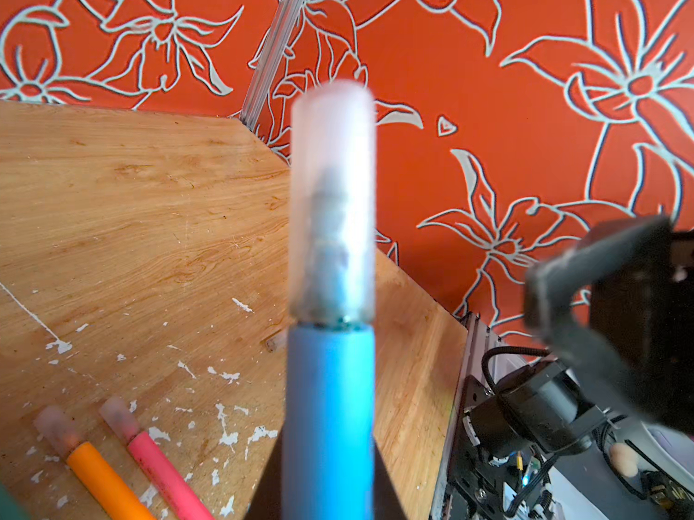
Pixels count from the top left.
Give me the depth of the spot at (179, 140). No need to be exact. Spell it out.

Fifty-four centimetres

Please compute the straight-line distance between the spot at (179, 140) and the spot at (60, 69). No need to be exact. Spell it out.

Eighteen centimetres

Give the depth of the spot at (60, 69) relative to the camera. No need to be exact. Spell it out.

Forty-three centimetres

If I'm looking through this camera, how far away is the spot at (476, 204)? No need to be exact. Spell it out.

Sixty-seven centimetres

Is the separation between the spot at (55, 364) and the camera under 10 centimetres?

No

which is deeper the spot at (209, 295) or the spot at (215, 167)

The spot at (215, 167)

What's the distance from my viewpoint to the spot at (235, 363)? No need to be exact. Spell it out.

Thirty-two centimetres

Estimate how far the spot at (215, 167) lies from the spot at (235, 363) in the physical scene. No need to be exact. Spell it out.

Thirty-seven centimetres

